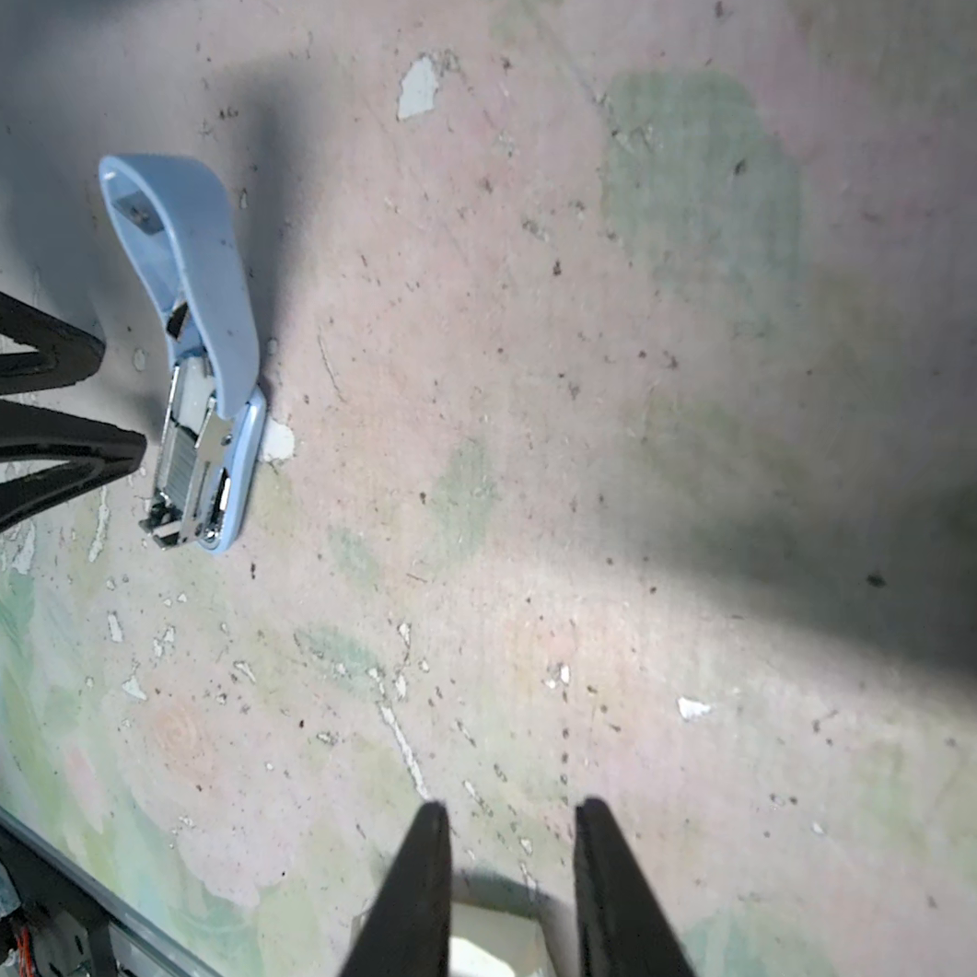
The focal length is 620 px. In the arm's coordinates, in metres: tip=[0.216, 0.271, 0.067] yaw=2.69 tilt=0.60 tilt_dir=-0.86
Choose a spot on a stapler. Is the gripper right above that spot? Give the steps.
Stapler: pixel (198, 358)
Where the gripper would land: (625, 666)
Gap right in the picture ≈ -0.113 m
Gap up in the picture ≈ 0.061 m
Picture right, in the arm's axes = (cos(yaw), sin(yaw)) = (cos(2.69), sin(2.69)) = (-0.900, 0.436)
Picture up, in the arm's axes = (-sin(yaw), cos(yaw)) = (-0.436, -0.900)
Move = gap right × picture right + gap up × picture up = -0.113 × (-0.900, 0.436) + 0.061 × (-0.436, -0.900) = (0.075, -0.104) m
Goal = tip + move = (0.216, 0.271) + (0.075, -0.104) = (0.291, 0.167) m
Length of the move = √(0.075² + (-0.104)²) = 0.128 m
Lined up (within 0.02 m)? 0.128 ≥ 0.02, so no
